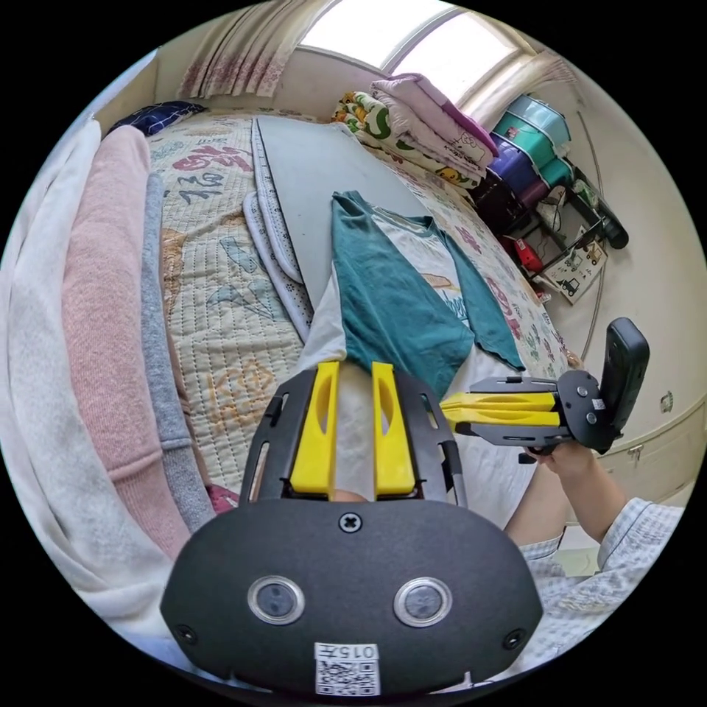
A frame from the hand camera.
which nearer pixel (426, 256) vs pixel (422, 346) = pixel (422, 346)
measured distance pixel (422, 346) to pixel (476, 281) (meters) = 0.357
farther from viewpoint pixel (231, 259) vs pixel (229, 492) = pixel (231, 259)
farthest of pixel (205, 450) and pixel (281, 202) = pixel (281, 202)
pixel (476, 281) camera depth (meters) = 0.472
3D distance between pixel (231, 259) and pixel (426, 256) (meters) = 0.369
